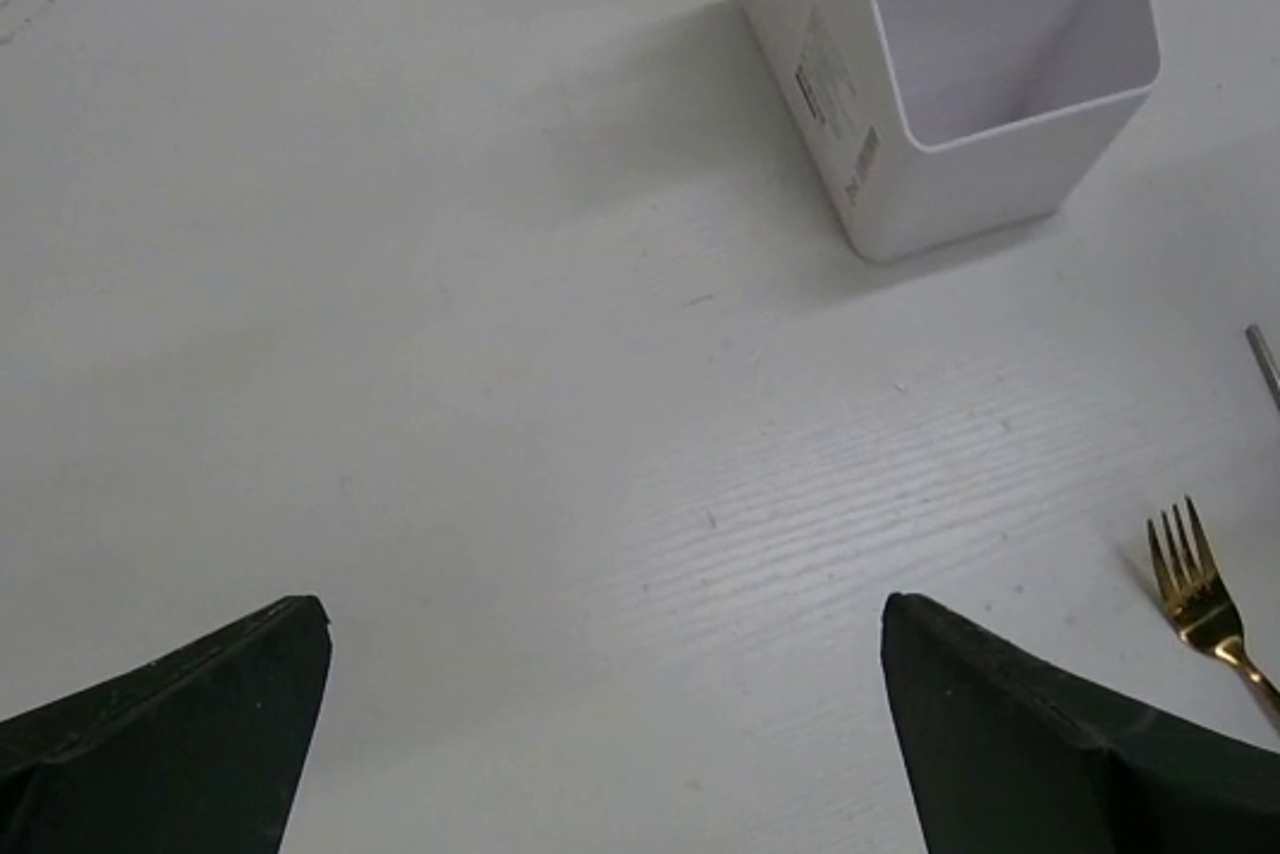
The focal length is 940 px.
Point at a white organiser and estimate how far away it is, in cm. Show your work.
Position in the image: (958, 94)
Opposite edges: (785, 93), (1147, 93)
Apparent size = 1147 - 785 = 362 px
True size ≈ 12.9 cm
Distance = focal length × true size / apparent size = 940 × 12.9 / 362 = 33.5 cm
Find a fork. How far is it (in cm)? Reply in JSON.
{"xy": [1197, 606], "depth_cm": 32.5}
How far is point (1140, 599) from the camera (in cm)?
32.8
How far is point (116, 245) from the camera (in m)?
0.36
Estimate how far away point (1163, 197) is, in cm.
37.4
